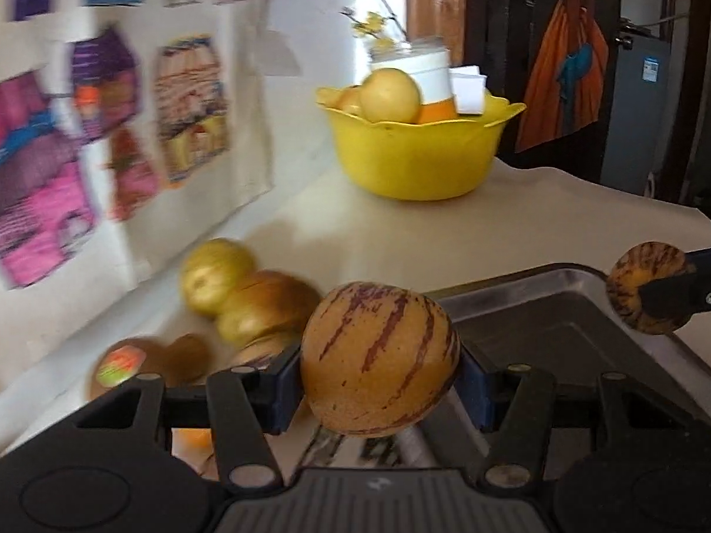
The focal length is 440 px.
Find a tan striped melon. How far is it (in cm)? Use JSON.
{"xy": [381, 349], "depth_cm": 12.1}
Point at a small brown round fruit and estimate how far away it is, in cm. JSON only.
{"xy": [270, 302], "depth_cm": 23.6}
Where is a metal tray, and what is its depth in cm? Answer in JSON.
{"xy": [550, 318], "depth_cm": 29.0}
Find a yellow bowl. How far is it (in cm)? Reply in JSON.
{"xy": [400, 161], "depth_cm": 39.5}
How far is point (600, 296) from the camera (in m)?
0.299
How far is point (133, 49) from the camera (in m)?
0.223
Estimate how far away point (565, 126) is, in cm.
102.4
